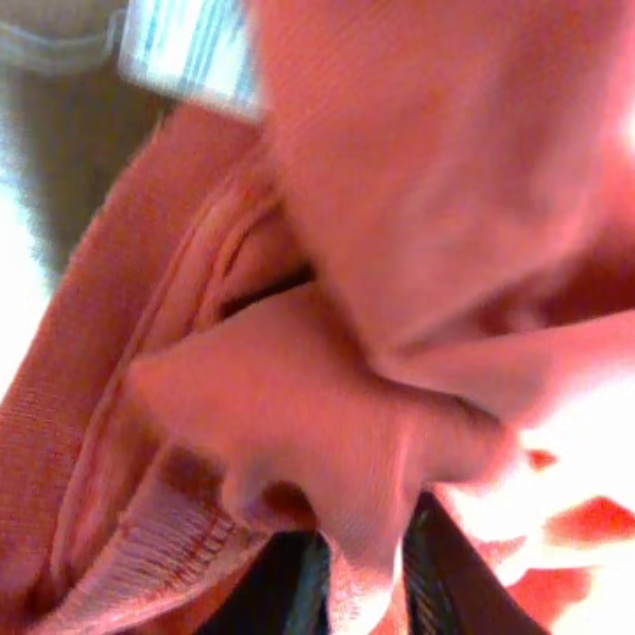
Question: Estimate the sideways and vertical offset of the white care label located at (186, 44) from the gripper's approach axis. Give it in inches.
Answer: 1 in to the left / 3 in up

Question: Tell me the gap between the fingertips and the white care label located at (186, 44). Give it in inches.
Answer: 3 in

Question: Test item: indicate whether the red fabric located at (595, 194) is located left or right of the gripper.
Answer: Right

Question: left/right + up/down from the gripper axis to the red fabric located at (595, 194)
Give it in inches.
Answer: 2 in to the right / 2 in up

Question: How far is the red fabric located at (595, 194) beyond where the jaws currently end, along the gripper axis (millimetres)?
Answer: 37 mm

